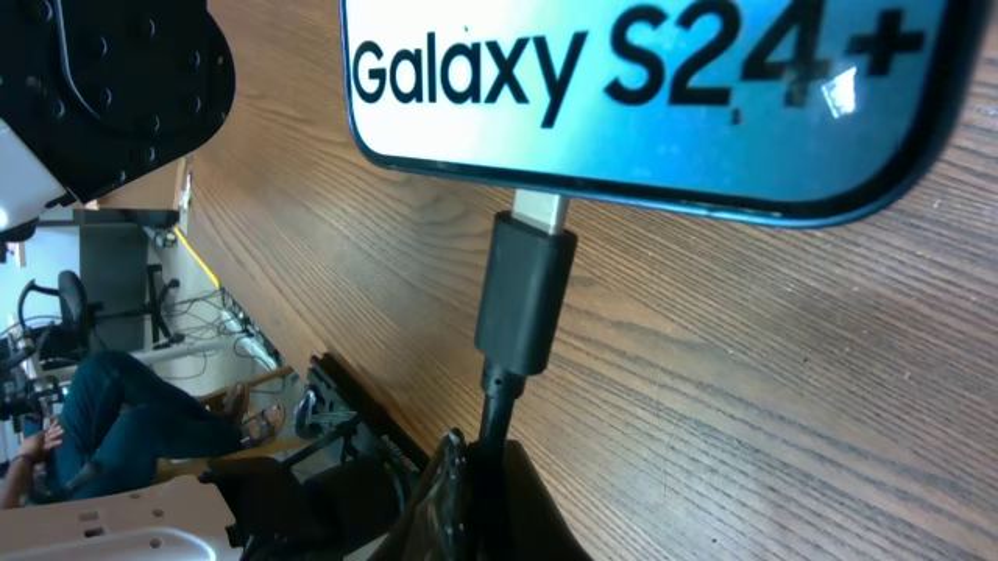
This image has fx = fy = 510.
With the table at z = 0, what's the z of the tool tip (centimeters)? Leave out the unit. 19.5
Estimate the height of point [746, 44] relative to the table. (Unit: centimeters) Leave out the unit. 21.5
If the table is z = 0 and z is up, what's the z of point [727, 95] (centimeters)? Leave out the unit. 21.4
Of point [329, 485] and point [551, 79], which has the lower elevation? point [329, 485]
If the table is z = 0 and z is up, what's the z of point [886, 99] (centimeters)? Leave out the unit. 21.4
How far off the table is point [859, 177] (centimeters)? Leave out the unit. 21.3
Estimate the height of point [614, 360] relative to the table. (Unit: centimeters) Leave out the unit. 0.0
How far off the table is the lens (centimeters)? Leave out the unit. 26.2
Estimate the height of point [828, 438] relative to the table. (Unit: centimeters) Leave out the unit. 0.0
